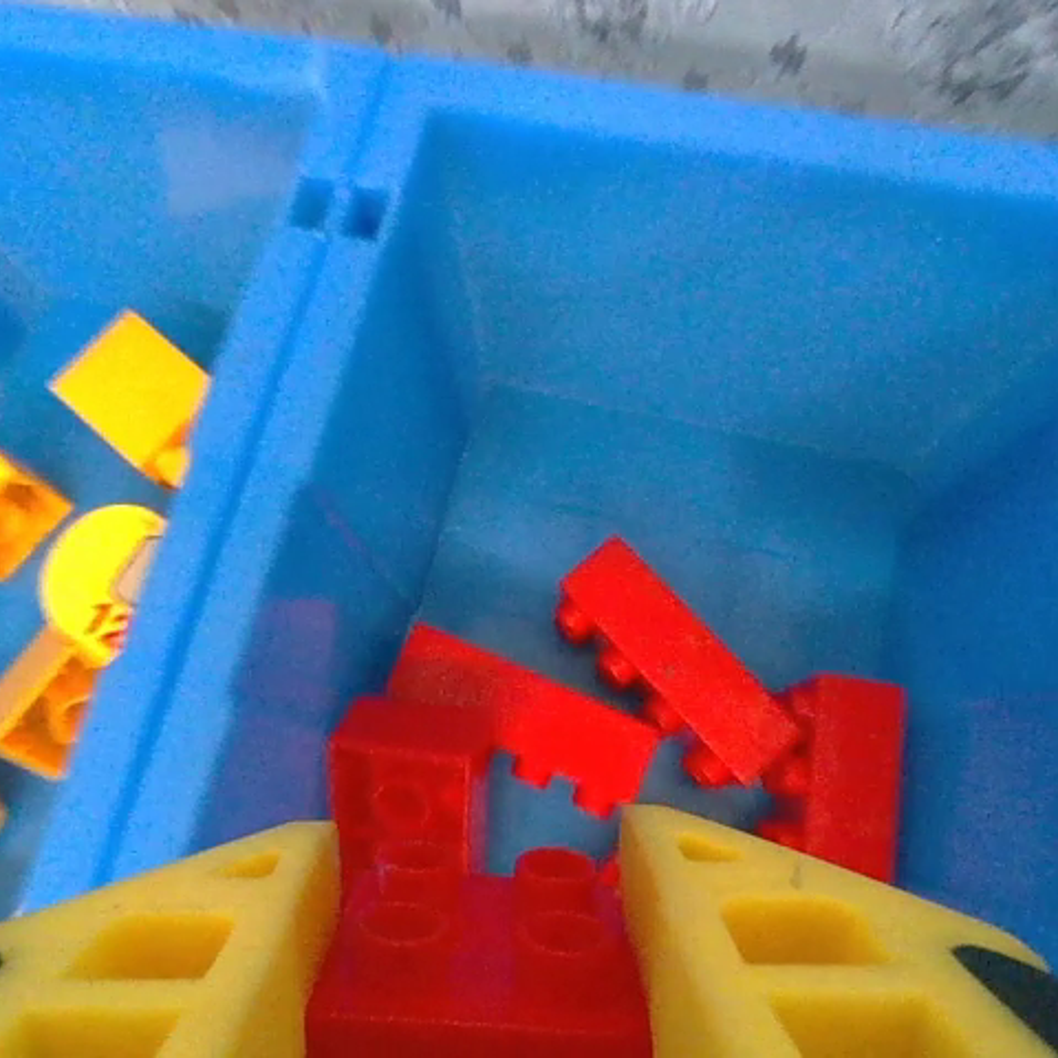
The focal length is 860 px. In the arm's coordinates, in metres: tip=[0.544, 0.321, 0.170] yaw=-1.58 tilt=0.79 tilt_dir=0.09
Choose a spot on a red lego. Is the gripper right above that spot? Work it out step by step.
Red lego: pixel (463, 981)
Going straight down, the gripper lands at: (475, 855)
Offset right in the image ≈ -0.001 m
Offset up in the image ≈ -0.011 m
Image right, in the arm's axes = (cos(yaw), sin(yaw)) = (cos(-1.58), sin(-1.58)) = (-0.009, -1.000)
Image up, in the arm's axes = (-sin(yaw), cos(yaw)) = (1.000, -0.009)
Move = offset right * image right + offset up * image up = -0.001 * (-0.009, -1.000) + (-0.011) * (1.000, -0.009) = (-0.011, 0.001) m
Target = tip + move = (0.544, 0.321) + (-0.011, 0.001) = (0.533, 0.322) m
Distance to move = sqrt((-0.011)^2 + 0.001^2) = 0.011 m
Lined up (within 0.02 m)? 0.011 < 0.02, so yes
